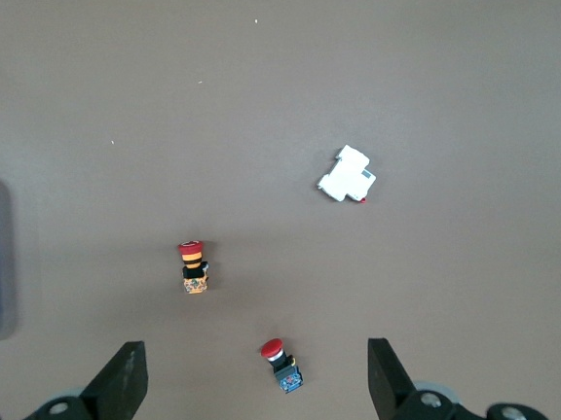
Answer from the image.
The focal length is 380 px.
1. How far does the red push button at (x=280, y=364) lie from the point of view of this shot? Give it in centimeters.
Estimated at 58.8 centimeters.
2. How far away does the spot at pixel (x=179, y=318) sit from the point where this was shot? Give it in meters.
Close to 0.610 meters.
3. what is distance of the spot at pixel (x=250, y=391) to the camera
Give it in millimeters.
Approximately 619 millimeters.
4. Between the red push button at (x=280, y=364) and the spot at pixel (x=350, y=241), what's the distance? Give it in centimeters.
Approximately 22.2 centimeters.
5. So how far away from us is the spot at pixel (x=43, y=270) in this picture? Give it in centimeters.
Roughly 60.2 centimeters.
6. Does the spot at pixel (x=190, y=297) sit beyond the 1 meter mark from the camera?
No
